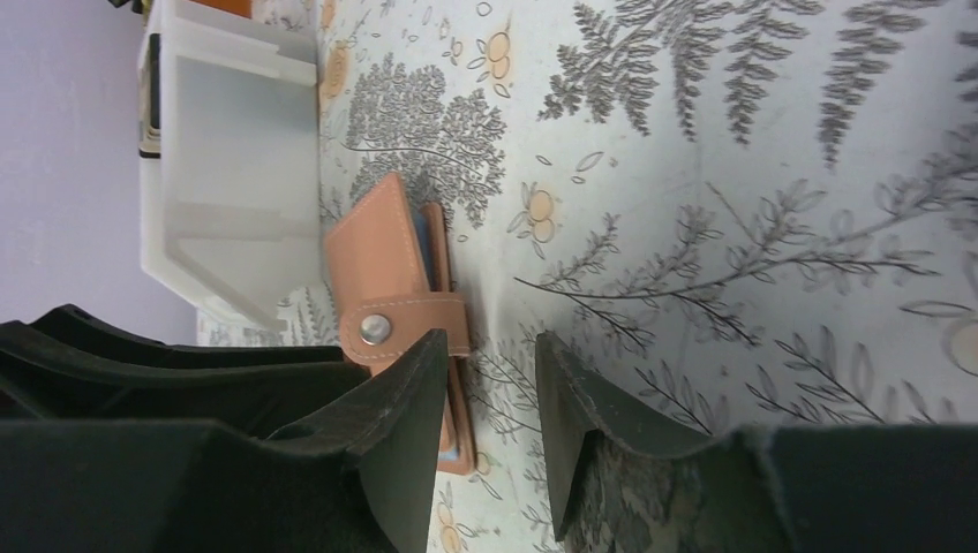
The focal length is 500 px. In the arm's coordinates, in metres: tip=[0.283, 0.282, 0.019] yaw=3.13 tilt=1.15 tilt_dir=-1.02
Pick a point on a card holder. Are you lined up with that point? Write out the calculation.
Card holder: at (392, 308)
Going straight down, the gripper lands at: (530, 339)
Gap right in the image ≈ -0.035 m
Gap up in the image ≈ 0.010 m
Image right, in the arm's axes = (cos(yaw), sin(yaw)) = (cos(3.13), sin(3.13)) = (-1.000, 0.012)
Image up, in the arm's axes = (-sin(yaw), cos(yaw)) = (-0.012, -1.000)
Move = gap right × image right + gap up × image up = -0.035 × (-1.000, 0.012) + 0.010 × (-0.012, -1.000) = (0.035, -0.010) m
New position = tip + move = (0.283, 0.282) + (0.035, -0.010) = (0.318, 0.272) m
Length of the move = √(0.035² + (-0.010)²) = 0.036 m
Lined up (within 0.02 m)? 0.036 ≥ 0.02, so no
